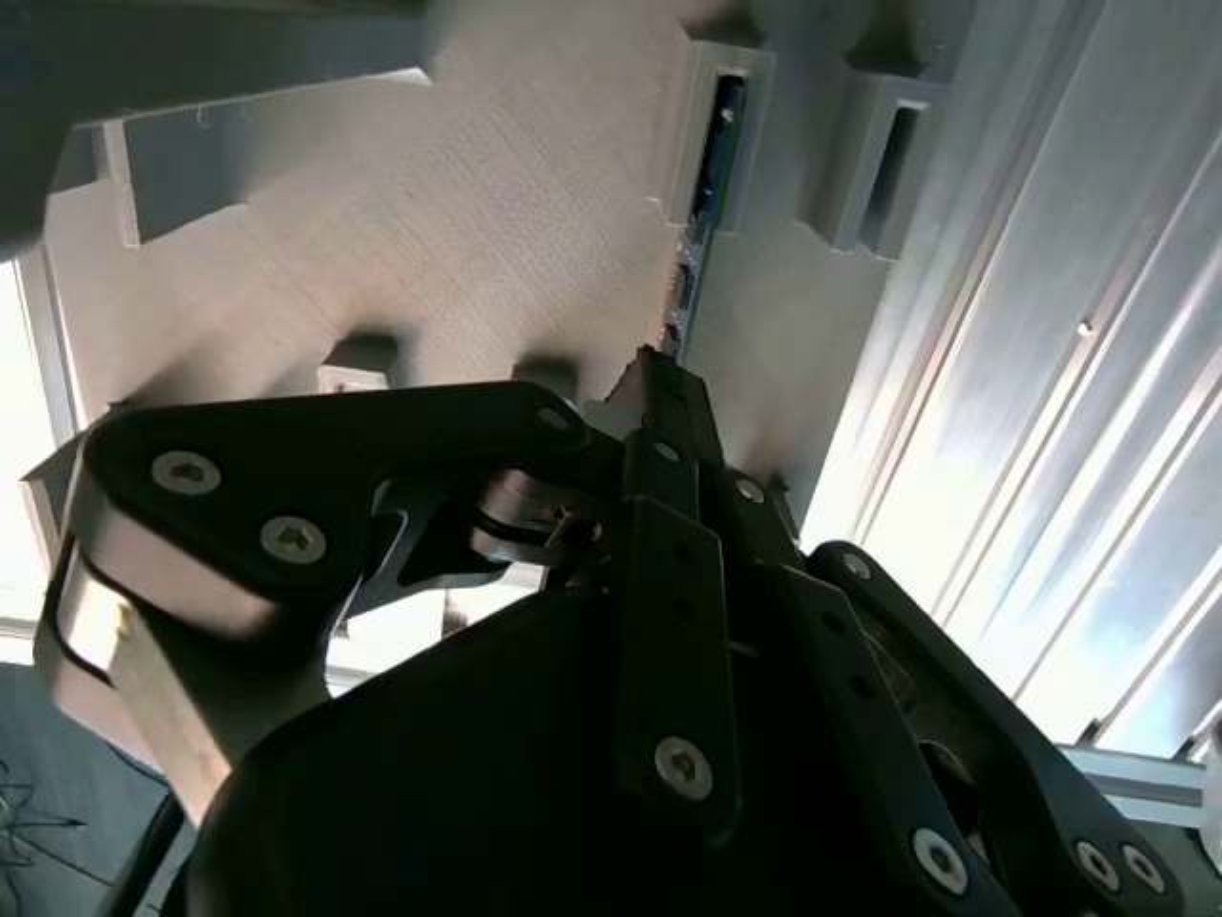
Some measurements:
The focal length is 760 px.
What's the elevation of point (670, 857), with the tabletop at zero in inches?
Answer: 5.8
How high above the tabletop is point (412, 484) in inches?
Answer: 4.2
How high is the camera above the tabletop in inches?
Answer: 7.3
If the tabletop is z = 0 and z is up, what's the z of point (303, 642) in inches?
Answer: 5.2
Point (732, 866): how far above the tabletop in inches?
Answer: 5.8
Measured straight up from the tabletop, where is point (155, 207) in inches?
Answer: 1.2
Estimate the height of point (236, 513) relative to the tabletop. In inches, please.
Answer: 4.9
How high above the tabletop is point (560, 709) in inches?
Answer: 5.3
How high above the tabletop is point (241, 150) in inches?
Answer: 0.0
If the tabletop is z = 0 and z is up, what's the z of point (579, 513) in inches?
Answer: 3.6
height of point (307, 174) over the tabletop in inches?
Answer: 0.0
